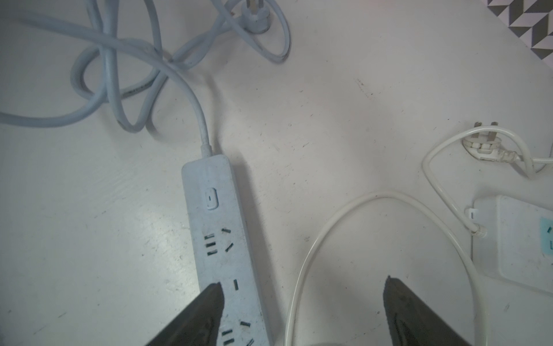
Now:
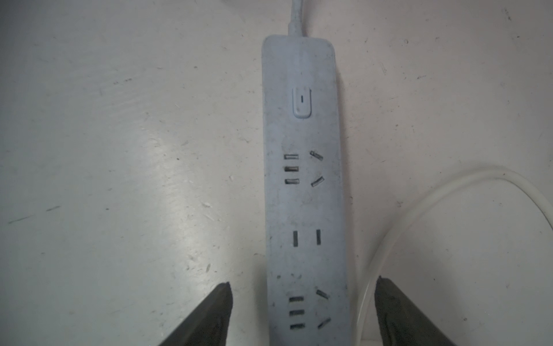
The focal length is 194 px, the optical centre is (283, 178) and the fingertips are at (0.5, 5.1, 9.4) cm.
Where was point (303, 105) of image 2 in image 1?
[211, 202]
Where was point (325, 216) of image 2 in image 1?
[238, 269]
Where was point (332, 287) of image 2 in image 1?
[250, 317]
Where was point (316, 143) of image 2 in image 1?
[224, 222]
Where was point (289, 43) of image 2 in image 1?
[198, 164]
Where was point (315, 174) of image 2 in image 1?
[227, 243]
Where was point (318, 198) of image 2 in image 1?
[231, 258]
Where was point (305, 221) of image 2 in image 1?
[225, 276]
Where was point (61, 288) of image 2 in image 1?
out of view
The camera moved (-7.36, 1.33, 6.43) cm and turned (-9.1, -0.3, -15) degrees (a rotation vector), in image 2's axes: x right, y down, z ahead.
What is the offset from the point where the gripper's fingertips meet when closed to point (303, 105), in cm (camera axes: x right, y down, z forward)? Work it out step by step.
Same point in image 1: (211, 202)
Lens distortion: small
Corrected for the turn = (211, 202) rotated by (9.1, 0.3, 15) degrees = (212, 152)
Shift in x = 212 - 303 = -91 px
Pixels from centre = 212 - 283 = -71 px
Depth = (focal length * move right - pixels from centre * move ahead) / shift = (194 * (-7.36) - (-71) * 6.43) / (-91) = (-1427.84 - (-456.53)) / (-91) = -971.31 / (-91) = 10.7 cm
Right of the camera ~ 1.1 cm
Down from the camera ~ -3.7 cm
From the fingertips = (right, down, depth) - fingertips = (1.1, -3.7, 10.7) - (0.5, 5.1, 9.4) = (0.6, -8.8, 1.3) cm
Would the fingertips close on that exact spot? no
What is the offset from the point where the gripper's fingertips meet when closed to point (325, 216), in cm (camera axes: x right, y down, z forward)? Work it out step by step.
Same point in image 1: (238, 269)
Lens distortion: small
Corrected for the turn = (238, 269) rotated by (9.1, 0.3, 15) degrees = (224, 221)
Shift in x = 224 - 325 = -101 px
Pixels from centre = 224 - 283 = -59 px
Depth = (focal length * move right - pixels from centre * move ahead) / shift = (194 * (-7.36) - (-59) * 6.43) / (-101) = (-1427.84 - (-379.37)) / (-101) = -1048.47 / (-101) = 10.4 cm
Right of the camera = (x - centre x) * depth / focal length = (325 - 283) * 10.4 / 194 = 2.3 cm
Down from the camera = (y - centre y) * depth / focal length = (216 - 178) * 10.4 / 194 = 2.0 cm
From the fingertips = (right, down, depth) - fingertips = (2.3, 2.0, 10.4) - (0.5, 5.1, 9.4) = (1.8, -3.1, 1.0) cm
Would the fingertips close on that exact spot? no
